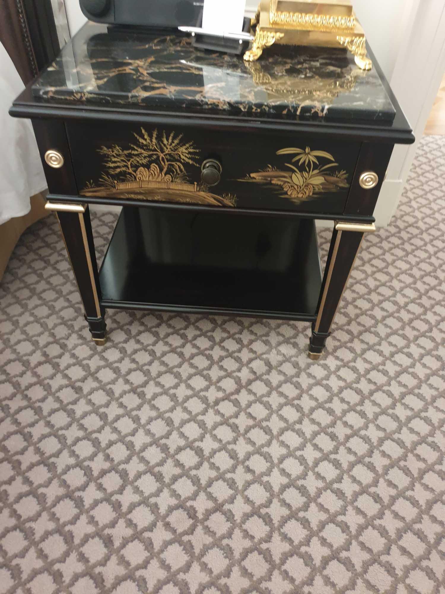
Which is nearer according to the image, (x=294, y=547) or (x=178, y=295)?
(x=294, y=547)

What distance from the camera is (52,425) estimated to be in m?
0.95

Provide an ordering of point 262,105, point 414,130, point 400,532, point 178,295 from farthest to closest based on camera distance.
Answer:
1. point 414,130
2. point 178,295
3. point 400,532
4. point 262,105

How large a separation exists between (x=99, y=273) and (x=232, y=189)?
0.44 m

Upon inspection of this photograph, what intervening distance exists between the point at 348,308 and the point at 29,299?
2.75 ft

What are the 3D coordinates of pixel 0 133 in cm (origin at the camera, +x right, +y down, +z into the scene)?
(-49, -36, 101)

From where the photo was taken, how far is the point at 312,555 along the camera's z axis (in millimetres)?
792

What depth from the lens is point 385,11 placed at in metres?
1.07

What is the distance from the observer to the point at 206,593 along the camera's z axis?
746mm

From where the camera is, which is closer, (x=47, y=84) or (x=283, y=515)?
(x=47, y=84)

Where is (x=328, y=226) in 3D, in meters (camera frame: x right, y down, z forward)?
(0.33, -0.22, 1.45)

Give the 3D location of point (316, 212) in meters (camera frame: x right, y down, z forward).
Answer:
(0.17, -0.15, 0.81)

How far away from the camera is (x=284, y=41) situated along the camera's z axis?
2.70 feet

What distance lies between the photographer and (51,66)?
30.1 inches

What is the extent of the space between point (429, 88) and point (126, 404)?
107cm

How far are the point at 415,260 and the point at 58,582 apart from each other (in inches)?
46.9

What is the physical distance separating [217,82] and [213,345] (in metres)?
0.59

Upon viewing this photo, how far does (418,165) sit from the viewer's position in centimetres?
173

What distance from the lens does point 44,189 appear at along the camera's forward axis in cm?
117

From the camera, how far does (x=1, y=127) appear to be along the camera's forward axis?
1.01 meters

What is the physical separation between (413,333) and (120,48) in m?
0.92

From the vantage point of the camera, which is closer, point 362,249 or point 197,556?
point 197,556

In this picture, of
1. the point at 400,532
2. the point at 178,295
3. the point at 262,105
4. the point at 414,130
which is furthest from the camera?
the point at 414,130
